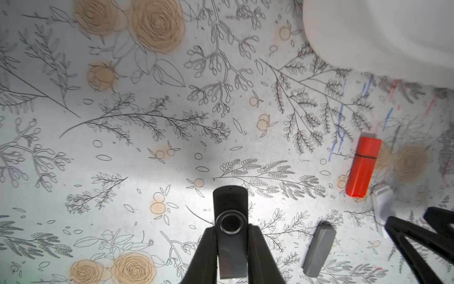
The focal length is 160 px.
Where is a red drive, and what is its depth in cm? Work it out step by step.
Pixel: (368, 150)
Edges: (354, 197), (371, 138)
Size in the image = √((371 − 354)² + (197 − 138)²) = 61 px
Actual size ≈ 5.5 cm
Distance from the camera = focal length × actual size ÷ size in the image = 160 × 5.5 ÷ 61 = 14.4 cm
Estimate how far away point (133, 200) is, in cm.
13.7
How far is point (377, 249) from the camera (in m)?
0.180
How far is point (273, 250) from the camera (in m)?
0.164
